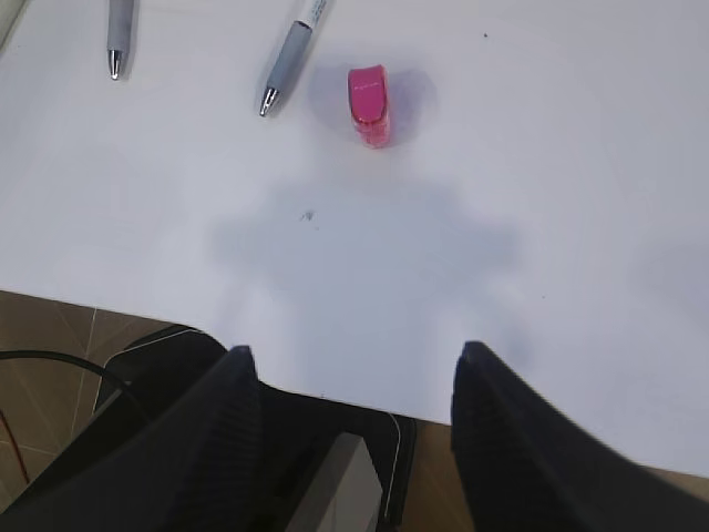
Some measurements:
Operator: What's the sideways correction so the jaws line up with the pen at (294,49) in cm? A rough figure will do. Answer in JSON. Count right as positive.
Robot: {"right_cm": -3}
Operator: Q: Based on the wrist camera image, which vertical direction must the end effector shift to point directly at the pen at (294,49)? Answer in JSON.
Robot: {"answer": "up"}
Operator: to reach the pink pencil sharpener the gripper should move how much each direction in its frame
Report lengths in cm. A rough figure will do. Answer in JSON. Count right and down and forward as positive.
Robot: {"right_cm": 1, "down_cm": -3, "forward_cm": 18}
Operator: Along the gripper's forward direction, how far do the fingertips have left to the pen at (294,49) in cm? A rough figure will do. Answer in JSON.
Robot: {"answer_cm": 22}
